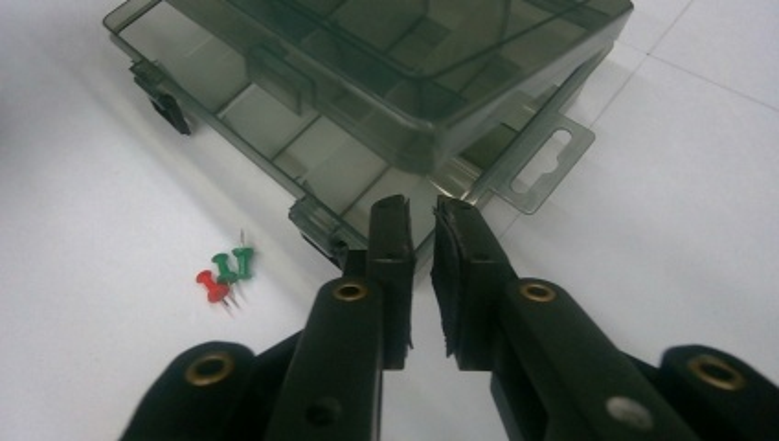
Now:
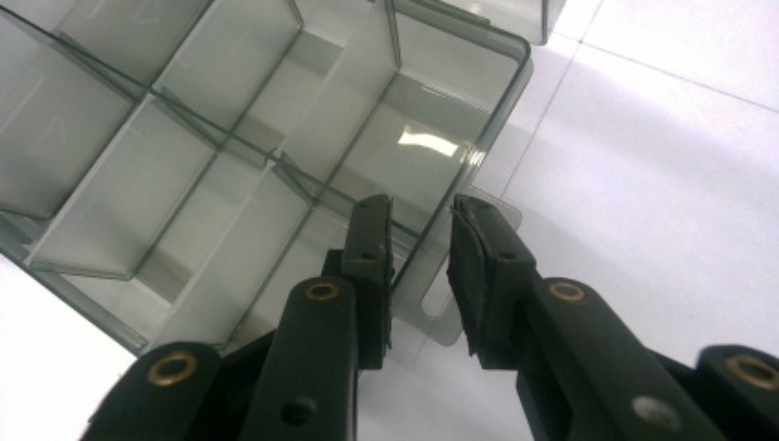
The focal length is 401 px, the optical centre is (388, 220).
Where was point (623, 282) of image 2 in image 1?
[664, 229]
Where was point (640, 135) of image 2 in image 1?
[690, 125]
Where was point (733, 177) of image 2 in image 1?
[768, 166]
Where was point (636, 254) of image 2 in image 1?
[677, 210]
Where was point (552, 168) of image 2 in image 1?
[613, 139]
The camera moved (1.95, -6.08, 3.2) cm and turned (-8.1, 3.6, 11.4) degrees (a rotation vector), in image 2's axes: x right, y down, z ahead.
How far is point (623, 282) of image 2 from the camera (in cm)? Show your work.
In image 1: (664, 229)
Lens distortion: small
Without the rotation = (664, 229) rotated by (8.1, -3.6, -11.4) degrees = (623, 122)
Disparity in y = 122 − 282 = -160 px
Pixels from centre = 122 − 220 = -98 px
Depth = (focal length × move down − pixels from centre × move ahead) / disparity = (401 × (-6.08) − (-98) × 3.2) / (-160) = (-2438.08 − (-313.6)) / (-160) = -2124.48 / (-160) = 13.3 cm
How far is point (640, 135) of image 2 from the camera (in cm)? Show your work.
In image 1: (690, 125)
Lens distortion: small
Without the rotation = (690, 125) rotated by (8.1, -3.6, -11.4) degrees = (637, 11)
Disparity in y = 11 − 135 = -124 px
Pixels from centre = 11 − 220 = -209 px
Depth = (focal length × move down − pixels from centre × move ahead) / disparity = (401 × (-6.08) − (-209) × 3.2) / (-124) = (-2438.08 − (-668.8)) / (-124) = -1769.28 / (-124) = 14.3 cm
